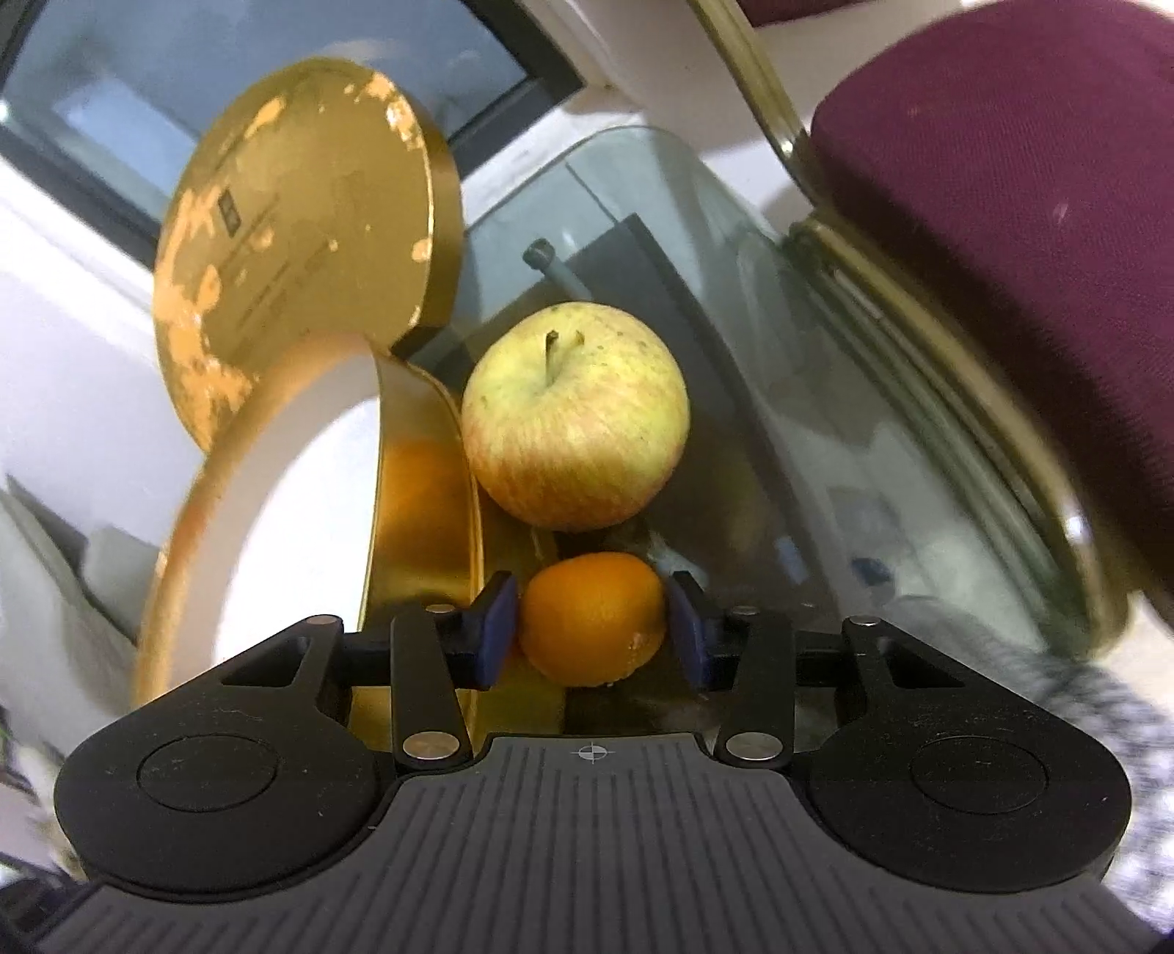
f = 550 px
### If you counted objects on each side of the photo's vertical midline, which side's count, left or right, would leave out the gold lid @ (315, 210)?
right

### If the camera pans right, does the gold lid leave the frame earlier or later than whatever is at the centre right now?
earlier

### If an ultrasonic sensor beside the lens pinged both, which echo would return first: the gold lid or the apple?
the apple

